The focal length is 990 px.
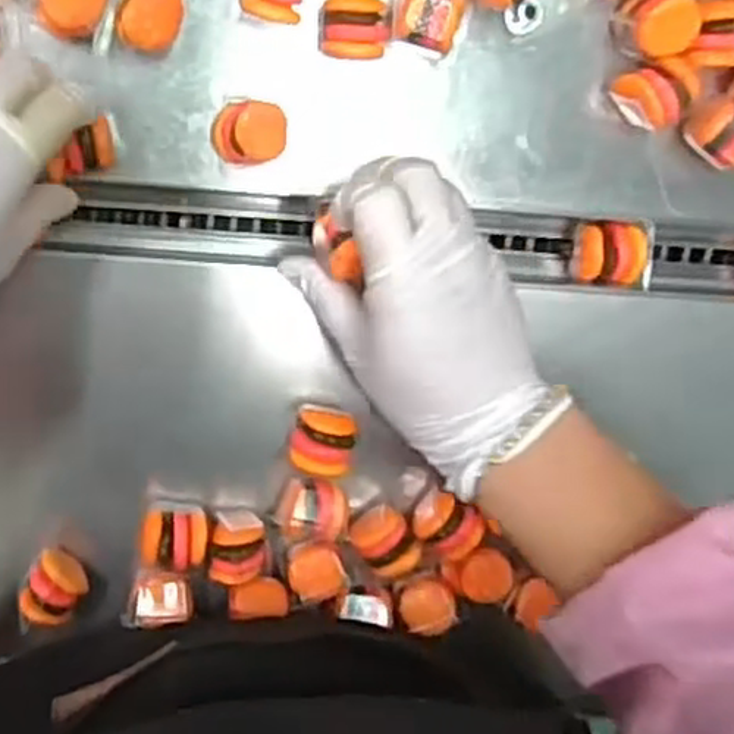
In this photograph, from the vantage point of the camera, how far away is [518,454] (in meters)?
0.416

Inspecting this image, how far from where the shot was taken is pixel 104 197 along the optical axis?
47.1 centimetres

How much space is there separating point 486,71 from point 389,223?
0.146m

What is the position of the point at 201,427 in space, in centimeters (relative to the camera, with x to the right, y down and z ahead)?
(-8.8, 3.1, 51.0)

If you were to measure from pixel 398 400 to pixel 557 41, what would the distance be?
20.3 centimetres

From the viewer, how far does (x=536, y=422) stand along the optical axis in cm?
41.9

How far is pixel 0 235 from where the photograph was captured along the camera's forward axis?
0.382 meters

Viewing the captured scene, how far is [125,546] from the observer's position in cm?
51.6

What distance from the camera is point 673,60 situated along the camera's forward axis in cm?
49.2

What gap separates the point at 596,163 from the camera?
51.9 cm

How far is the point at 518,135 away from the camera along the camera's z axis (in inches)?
20.27

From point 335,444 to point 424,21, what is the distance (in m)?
0.209

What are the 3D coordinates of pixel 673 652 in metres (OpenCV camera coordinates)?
(0.107, 0.103, 0.389)

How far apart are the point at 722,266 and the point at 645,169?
0.094 metres

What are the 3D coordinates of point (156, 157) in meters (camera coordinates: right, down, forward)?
(-0.106, -0.105, 0.476)

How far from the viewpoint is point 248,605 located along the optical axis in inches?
19.94
